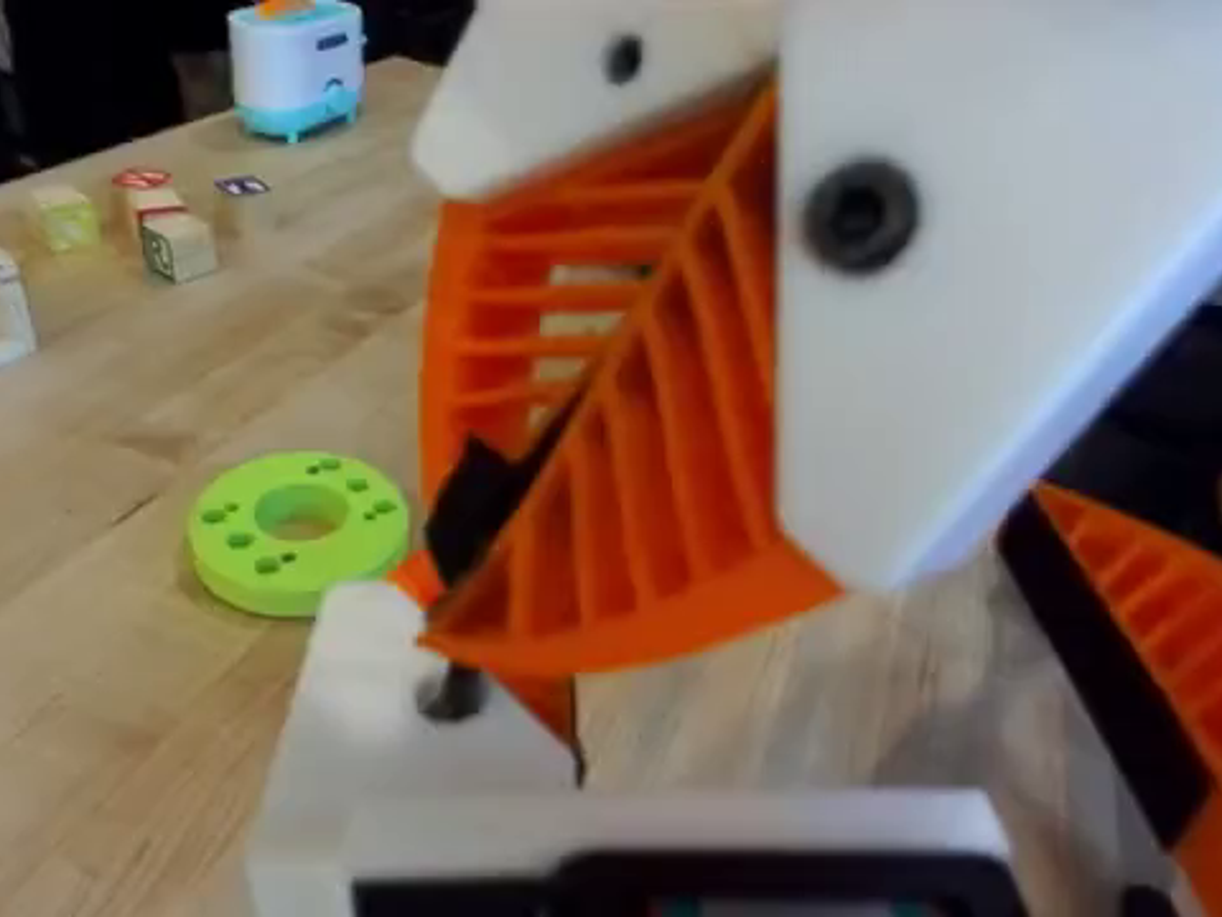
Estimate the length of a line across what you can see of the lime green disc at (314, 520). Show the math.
Physical span ≈ 8.8 cm
Opposite edges: (202, 577), (391, 482)
Span in pixels = √((391 − 202)² + (577 − 482)²) = 212 px
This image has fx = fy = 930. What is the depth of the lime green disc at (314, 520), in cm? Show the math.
Depth = focal length × physical span ÷ span in pixels = 930 × 8.8 ÷ 212 = 38.6 cm
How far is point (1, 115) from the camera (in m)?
2.469
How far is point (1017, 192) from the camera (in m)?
0.089
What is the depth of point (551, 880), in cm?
9.1
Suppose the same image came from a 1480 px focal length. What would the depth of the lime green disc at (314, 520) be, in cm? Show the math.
Depth = focal length × physical span ÷ span in pixels = 1480 × 8.8 ÷ 212 = 61.4 cm
